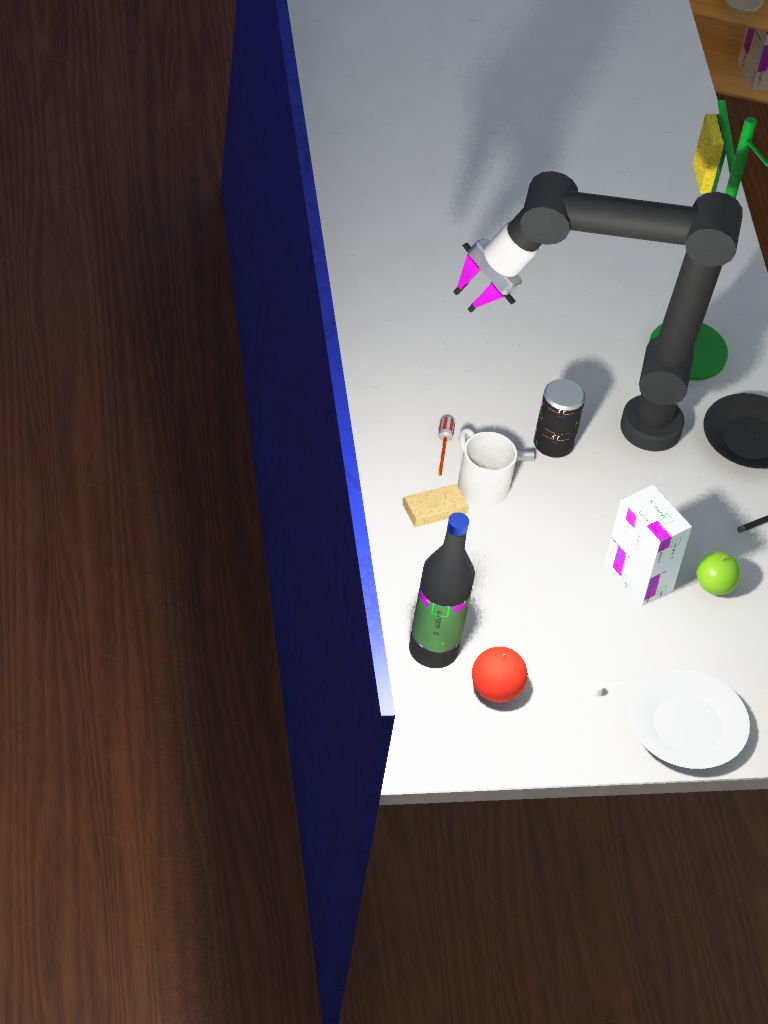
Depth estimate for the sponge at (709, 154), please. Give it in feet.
14.6
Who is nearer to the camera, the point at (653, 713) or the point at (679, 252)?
point at (653, 713)
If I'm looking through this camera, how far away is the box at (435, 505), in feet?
14.5
